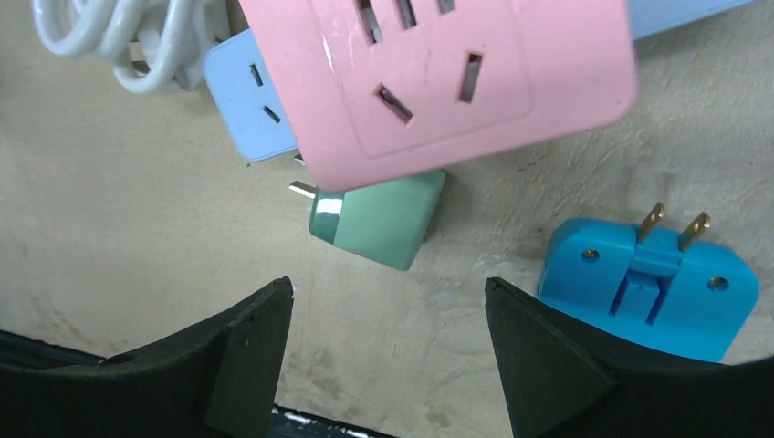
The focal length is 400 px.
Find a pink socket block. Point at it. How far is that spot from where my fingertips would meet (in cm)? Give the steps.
Where the fingertips would meet: at (389, 294), depth ≈ 14.8 cm
Pink socket block: at (423, 86), depth ≈ 6.5 cm
Ahead = object depth - fingertip depth = 6.5 - 14.8 = -8.3 cm
Right of the fingertips ≈ 0.7 cm
Down from the fingertips ≈ -4.9 cm
Distance = sqrt(ahead^2 + right^2 + down^2) = sqrt((-8.3)^2 + 0.7^2 + (-4.9)^2) = 9.7 cm
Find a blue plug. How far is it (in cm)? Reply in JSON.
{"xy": [659, 286], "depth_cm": 14.0}
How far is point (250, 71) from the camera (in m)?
0.14
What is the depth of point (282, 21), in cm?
7.0
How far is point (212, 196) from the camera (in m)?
0.21
